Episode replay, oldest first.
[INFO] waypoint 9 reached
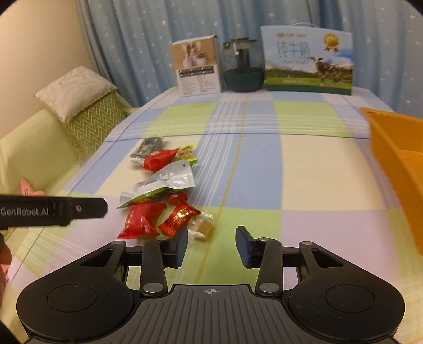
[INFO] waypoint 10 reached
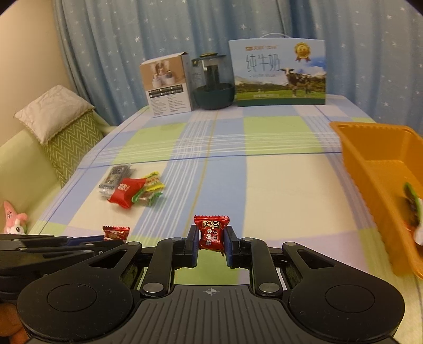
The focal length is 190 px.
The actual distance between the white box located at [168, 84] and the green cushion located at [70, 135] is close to thirty-three inches.
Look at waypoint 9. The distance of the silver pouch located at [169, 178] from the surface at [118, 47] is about fifty-four inches.
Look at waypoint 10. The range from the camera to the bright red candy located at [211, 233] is six inches.
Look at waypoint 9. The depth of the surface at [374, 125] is eight inches.
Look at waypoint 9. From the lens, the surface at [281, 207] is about nine inches away.
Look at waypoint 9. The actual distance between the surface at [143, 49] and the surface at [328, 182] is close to fifty inches.
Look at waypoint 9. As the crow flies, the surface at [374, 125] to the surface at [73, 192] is twenty-one inches.
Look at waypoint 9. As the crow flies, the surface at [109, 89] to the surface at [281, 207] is fifty-one inches.
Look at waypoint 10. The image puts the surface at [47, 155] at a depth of thirty-seven inches.
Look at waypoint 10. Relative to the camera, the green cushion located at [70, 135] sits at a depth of thirty-eight inches.
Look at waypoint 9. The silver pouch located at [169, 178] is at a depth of ten inches.
